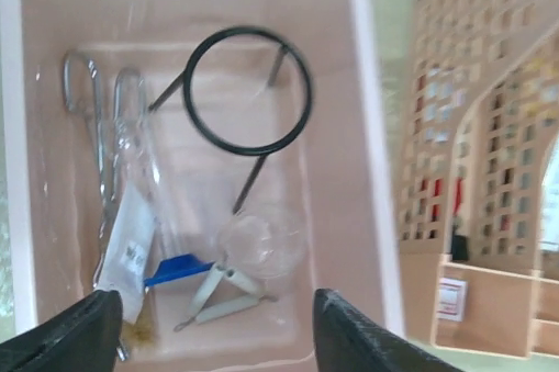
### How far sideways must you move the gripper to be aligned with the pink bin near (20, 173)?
Just about 107 mm left.

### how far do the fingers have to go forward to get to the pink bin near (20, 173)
102 mm or so.

